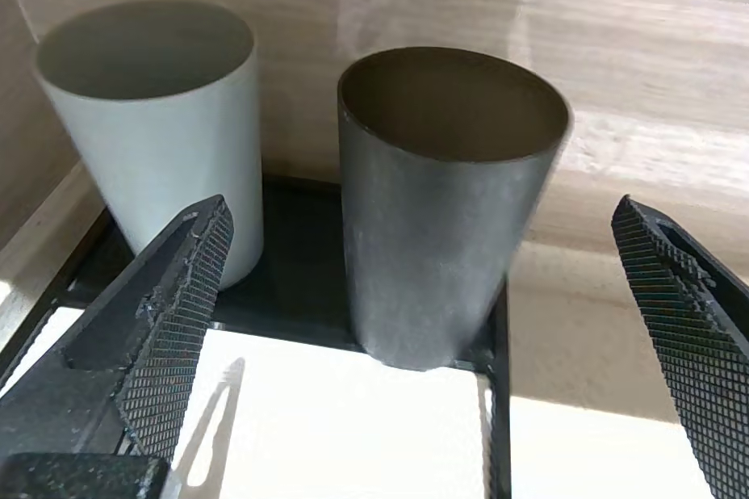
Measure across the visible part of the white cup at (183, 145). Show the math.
True size: about 6.6 cm
Edges: (76, 148), (260, 143)
Size in the image = sqrt((260 - 76)^2 + (148 - 143)^2) = 184 px
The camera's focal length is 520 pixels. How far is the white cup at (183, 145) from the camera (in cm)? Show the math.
Depth = focal length * true size / size in the image = 520 * 6.6 / 184 = 18.7 cm
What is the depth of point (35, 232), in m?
0.292
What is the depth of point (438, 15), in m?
0.256
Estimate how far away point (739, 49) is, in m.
0.244
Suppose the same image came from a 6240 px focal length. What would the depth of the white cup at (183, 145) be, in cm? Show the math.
Depth = focal length * true size / size in the image = 6240 * 6.6 / 184 = 223.8 cm
